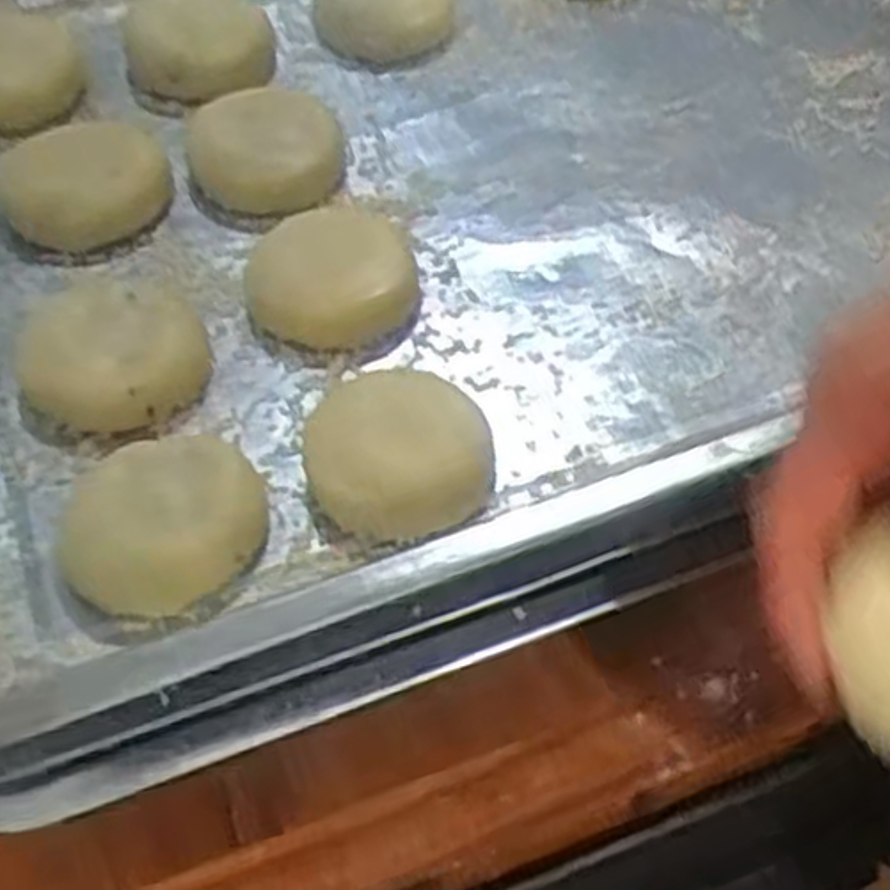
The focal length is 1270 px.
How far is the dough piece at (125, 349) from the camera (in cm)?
43.5
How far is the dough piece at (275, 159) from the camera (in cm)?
51.4
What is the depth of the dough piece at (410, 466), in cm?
41.0
